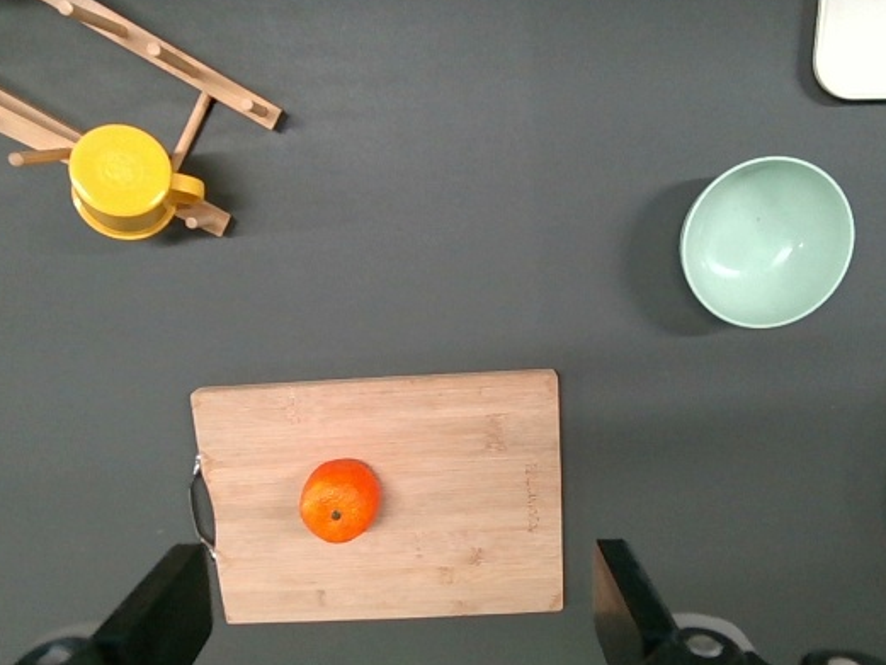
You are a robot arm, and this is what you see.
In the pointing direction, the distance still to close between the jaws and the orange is 38.6 cm.
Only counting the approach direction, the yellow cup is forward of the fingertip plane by 31.4 cm.
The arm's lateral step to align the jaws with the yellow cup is 21.6 cm left.
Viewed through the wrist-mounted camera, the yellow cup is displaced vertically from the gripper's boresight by 13.6 cm up.
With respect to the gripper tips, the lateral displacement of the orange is 7.9 cm left.
